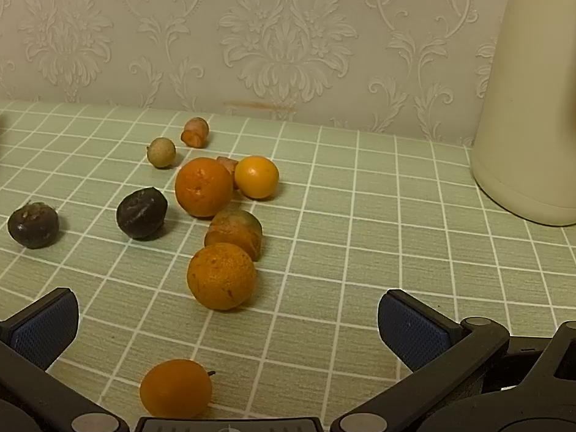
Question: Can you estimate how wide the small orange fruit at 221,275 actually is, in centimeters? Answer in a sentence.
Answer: The real-world width of the small orange fruit at 221,275 is close to 3.9 cm.

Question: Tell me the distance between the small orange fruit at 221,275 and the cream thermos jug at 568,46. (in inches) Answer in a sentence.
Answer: Taking depth into account, the small orange fruit at 221,275 and the cream thermos jug at 568,46 are 11.1 in apart.

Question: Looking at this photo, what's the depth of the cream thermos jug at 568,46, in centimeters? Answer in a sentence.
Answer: From where the picture was taken, the cream thermos jug at 568,46 is about 24.4 cm away.

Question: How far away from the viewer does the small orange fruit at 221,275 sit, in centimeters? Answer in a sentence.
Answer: Relative to the camera, the small orange fruit at 221,275 sits at a depth of 25.4 cm.

